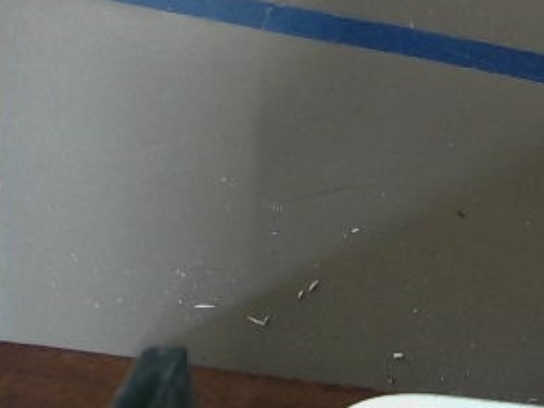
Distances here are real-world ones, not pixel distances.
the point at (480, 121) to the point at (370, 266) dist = 7 cm.
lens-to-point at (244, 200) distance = 32 cm.
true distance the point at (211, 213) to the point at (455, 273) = 9 cm.
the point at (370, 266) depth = 32 cm.
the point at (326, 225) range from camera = 32 cm.
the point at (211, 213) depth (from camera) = 32 cm.
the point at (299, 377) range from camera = 35 cm.
